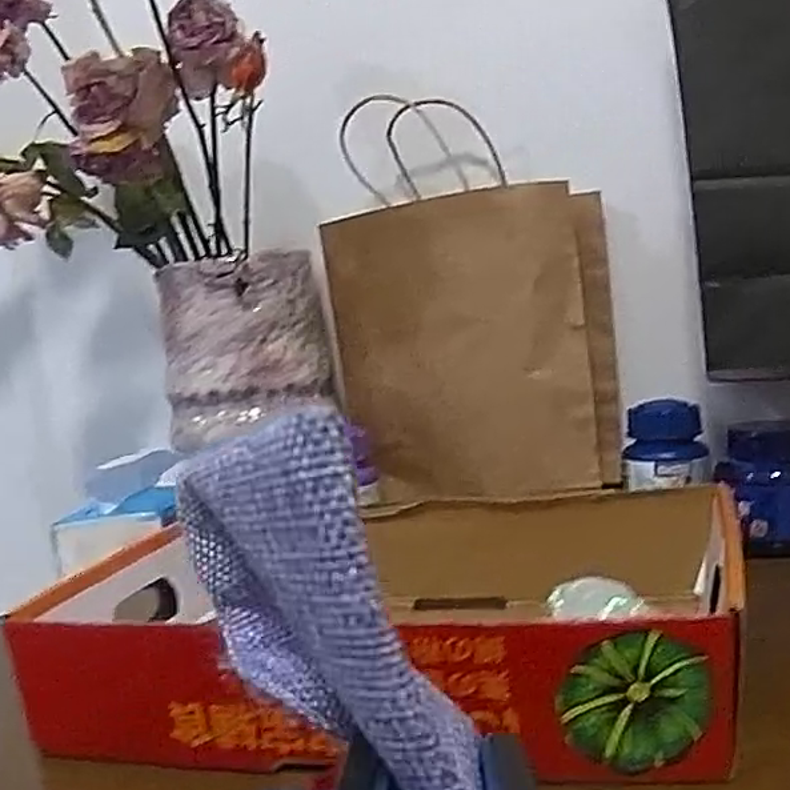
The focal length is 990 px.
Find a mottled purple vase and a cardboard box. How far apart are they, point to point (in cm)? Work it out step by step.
Mottled purple vase: pixel (243, 321), depth ≈ 71.0 cm
Cardboard box: pixel (116, 657), depth ≈ 41.9 cm
Offset across the image ≈ 20.7 cm
Depth offset = 71.0 - 41.9 = 29.1 cm
Total distance = √(offset across the image² + depth offset²) = √(20.7² + 29.1²) = 35.7 cm
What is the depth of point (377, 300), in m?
0.730
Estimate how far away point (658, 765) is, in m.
0.370
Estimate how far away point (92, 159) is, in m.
0.623
